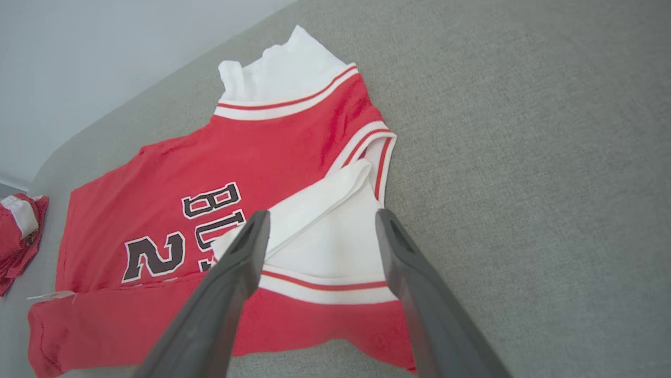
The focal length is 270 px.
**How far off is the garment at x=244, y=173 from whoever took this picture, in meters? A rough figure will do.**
0.24

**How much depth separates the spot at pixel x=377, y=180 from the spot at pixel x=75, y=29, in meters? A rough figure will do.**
0.28

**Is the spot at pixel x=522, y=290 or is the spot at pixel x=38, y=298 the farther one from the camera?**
spot at pixel x=38, y=298

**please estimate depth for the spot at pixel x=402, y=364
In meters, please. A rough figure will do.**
0.15

